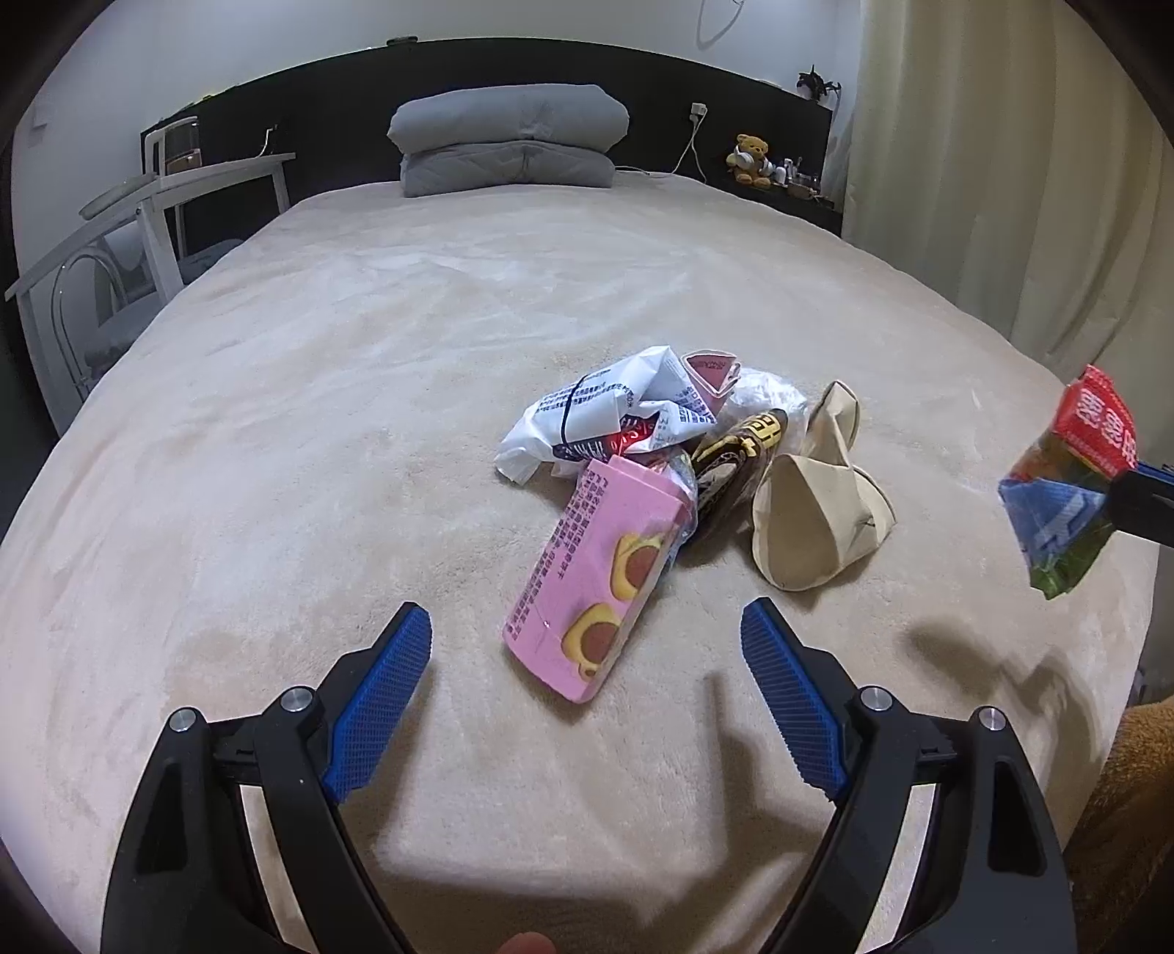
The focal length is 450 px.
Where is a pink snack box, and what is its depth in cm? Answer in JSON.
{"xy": [596, 571], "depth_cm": 11.4}
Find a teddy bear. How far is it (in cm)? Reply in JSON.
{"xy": [748, 160], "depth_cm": 146.8}
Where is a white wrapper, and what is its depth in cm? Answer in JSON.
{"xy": [637, 405], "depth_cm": 15.1}
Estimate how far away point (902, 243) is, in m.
1.275
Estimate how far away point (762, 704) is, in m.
0.127
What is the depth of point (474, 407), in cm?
22.5
